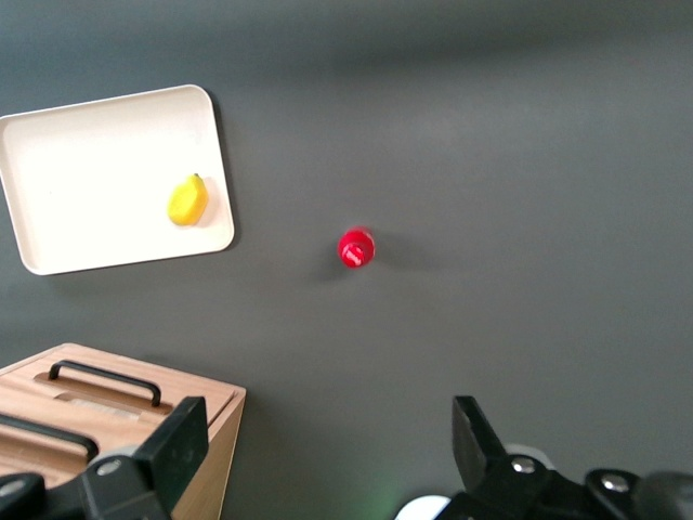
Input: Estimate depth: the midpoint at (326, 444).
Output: About 73.8 cm.
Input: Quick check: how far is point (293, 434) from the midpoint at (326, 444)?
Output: About 6.0 cm apart.
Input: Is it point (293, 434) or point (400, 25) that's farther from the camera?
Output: Point (293, 434) is farther.
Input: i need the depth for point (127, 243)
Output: 70.4 cm.
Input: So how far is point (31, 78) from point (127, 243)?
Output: Roughly 30.4 cm.
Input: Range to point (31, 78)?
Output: 67.4 cm or so.
